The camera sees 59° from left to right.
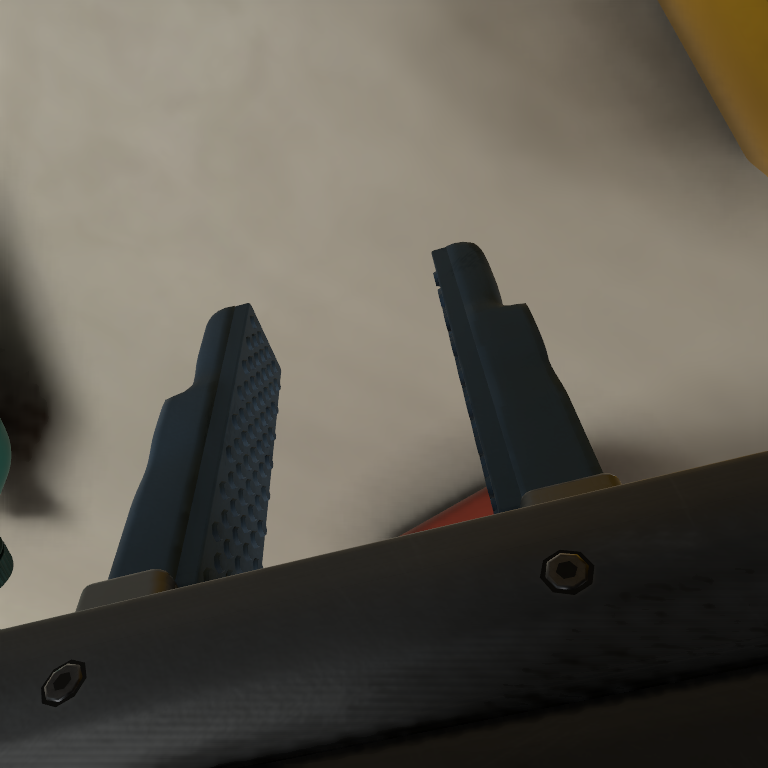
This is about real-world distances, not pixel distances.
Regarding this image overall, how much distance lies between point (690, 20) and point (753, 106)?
31mm

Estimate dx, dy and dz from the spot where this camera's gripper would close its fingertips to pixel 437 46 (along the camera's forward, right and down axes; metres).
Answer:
(0.078, 0.025, -0.099)

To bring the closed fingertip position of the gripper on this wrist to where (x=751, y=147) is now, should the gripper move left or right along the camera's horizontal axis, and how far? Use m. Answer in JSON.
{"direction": "right", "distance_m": 0.130}

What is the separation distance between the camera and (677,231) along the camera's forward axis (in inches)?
10.54

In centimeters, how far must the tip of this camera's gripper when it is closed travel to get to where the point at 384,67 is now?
12.5

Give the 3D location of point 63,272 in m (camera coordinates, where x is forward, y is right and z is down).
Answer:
(0.288, -0.136, -0.047)

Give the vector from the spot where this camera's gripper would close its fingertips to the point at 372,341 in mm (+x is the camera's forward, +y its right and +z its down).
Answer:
(149, 2, -3)

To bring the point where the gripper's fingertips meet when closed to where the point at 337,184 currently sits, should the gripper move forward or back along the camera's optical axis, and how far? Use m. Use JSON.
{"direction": "forward", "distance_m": 0.108}

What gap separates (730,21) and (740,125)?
0.225ft

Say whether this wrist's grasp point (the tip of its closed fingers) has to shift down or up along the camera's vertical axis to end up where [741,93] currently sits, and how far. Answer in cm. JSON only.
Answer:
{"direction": "up", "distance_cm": 6.7}

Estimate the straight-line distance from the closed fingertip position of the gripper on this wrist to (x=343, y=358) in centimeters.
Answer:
15.6

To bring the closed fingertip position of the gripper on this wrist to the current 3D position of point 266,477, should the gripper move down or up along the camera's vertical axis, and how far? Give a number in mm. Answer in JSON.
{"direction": "down", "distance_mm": 34}

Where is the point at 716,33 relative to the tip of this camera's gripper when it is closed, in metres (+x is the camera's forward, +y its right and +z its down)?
(0.025, 0.094, -0.076)

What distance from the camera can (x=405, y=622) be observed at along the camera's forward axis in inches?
2.45

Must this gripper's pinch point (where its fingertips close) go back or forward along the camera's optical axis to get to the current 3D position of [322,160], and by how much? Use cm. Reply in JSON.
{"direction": "forward", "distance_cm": 10.2}

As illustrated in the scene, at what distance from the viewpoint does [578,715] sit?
5.2 cm

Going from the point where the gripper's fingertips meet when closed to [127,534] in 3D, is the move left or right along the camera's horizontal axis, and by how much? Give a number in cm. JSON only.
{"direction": "left", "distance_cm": 3.1}

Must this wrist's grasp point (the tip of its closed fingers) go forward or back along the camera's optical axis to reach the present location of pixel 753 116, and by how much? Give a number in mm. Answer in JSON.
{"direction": "forward", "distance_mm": 44}

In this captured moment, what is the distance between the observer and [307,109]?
0.24 m
